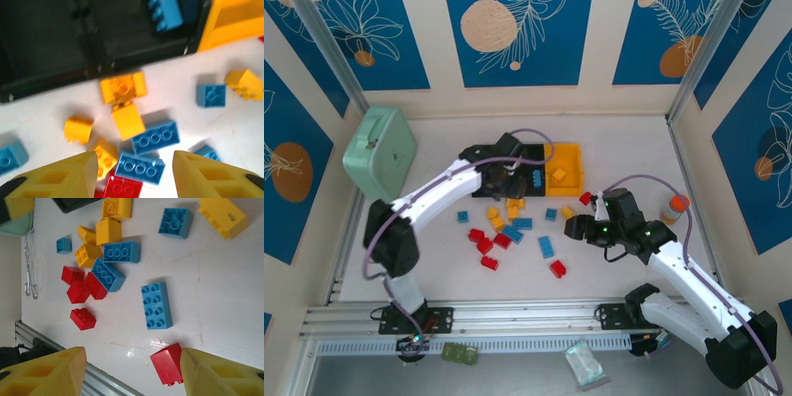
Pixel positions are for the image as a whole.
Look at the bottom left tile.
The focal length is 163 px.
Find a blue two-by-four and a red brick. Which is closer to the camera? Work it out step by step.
Blue two-by-four: at (157, 306), depth ≈ 22.1 cm
Red brick: at (168, 364), depth ≈ 20.0 cm
Comparison: 20.0 < 22.1
Closer to the camera: red brick
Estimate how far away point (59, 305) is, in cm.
43.6
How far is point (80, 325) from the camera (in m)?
0.318
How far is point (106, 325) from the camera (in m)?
0.316
